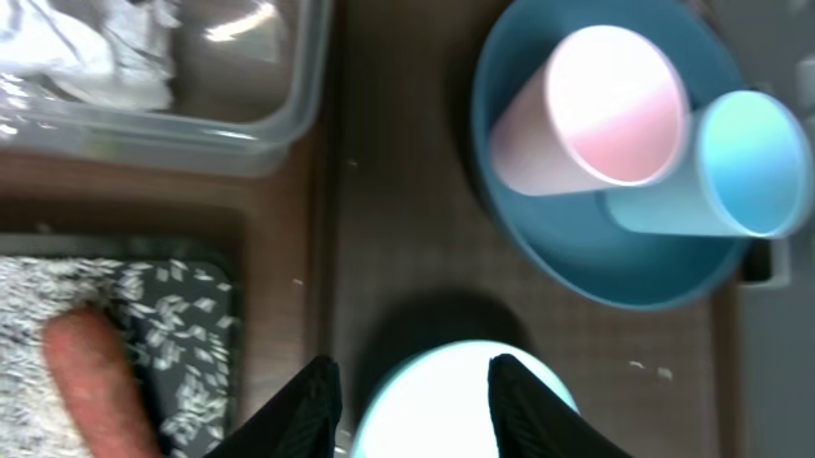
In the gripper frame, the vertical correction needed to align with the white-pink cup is 1.6 centimeters up.
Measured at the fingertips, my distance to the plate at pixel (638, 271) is 22.5 centimeters.
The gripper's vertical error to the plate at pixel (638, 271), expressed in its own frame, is 6.9 centimeters down.
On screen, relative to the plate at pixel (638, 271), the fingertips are lower.
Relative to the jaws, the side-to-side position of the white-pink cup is 10.7 centimeters right.
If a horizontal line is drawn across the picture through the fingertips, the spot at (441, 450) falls below it.
